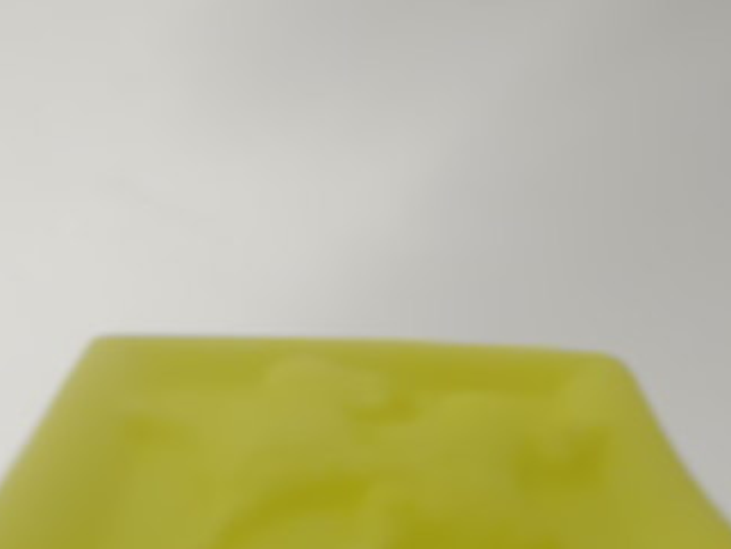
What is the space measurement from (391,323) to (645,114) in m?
0.100

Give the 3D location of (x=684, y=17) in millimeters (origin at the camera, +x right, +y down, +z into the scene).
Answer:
(93, -75, 343)

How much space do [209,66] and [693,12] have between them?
14.2 centimetres

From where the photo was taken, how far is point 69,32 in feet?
1.126

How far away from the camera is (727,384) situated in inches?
14.62

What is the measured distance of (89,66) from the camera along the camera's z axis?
345mm

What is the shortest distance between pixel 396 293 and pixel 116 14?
11.8 centimetres

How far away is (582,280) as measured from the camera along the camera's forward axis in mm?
362

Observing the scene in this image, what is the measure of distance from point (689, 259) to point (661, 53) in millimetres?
64

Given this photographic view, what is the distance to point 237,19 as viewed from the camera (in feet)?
1.123

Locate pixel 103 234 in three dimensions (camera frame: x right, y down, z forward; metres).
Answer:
(-0.081, -0.012, 0.358)

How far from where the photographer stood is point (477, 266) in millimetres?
361

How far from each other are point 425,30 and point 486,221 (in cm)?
6.0

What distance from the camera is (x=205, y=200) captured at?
0.356m

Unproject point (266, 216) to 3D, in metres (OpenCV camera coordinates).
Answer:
(-0.031, -0.018, 0.357)

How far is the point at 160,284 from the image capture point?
0.361 m

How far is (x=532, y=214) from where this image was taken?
0.357 m

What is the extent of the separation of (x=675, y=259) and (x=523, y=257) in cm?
4.7
